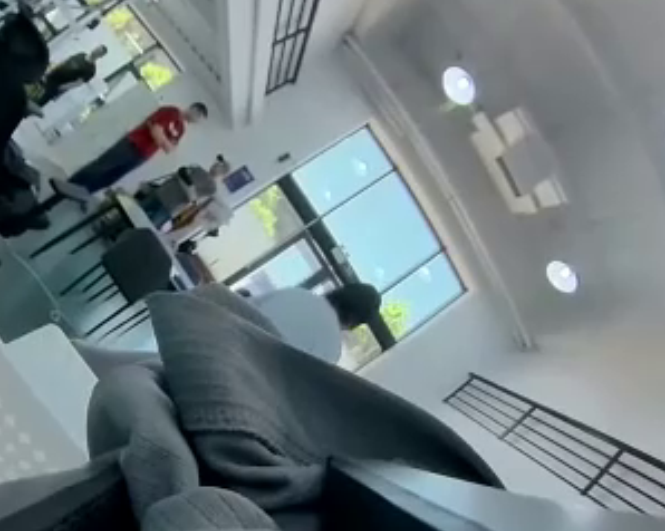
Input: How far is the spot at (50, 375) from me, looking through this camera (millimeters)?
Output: 454mm.
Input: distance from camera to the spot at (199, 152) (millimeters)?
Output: 4292mm.
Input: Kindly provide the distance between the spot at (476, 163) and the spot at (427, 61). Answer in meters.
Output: 1.582m.
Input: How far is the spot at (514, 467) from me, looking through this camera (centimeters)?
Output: 370.8cm.
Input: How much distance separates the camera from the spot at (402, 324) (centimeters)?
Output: 526.1cm.
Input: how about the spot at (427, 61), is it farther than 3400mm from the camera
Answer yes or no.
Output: Yes.
